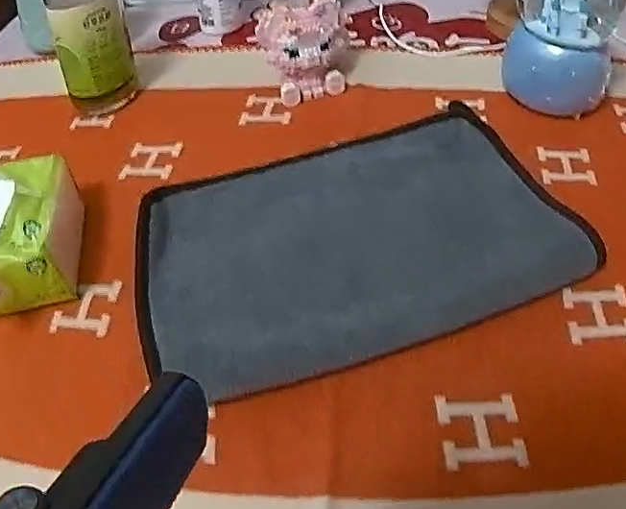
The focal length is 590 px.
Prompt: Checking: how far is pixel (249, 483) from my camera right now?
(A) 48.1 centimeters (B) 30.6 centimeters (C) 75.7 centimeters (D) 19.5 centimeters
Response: B

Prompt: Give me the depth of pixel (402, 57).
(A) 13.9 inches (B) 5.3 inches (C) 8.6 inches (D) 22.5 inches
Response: D

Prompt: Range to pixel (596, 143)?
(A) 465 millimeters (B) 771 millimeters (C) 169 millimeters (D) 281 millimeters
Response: A

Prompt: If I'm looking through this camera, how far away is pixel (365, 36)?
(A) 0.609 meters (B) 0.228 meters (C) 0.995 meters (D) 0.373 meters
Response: A

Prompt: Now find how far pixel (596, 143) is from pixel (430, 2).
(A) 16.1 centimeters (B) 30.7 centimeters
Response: B

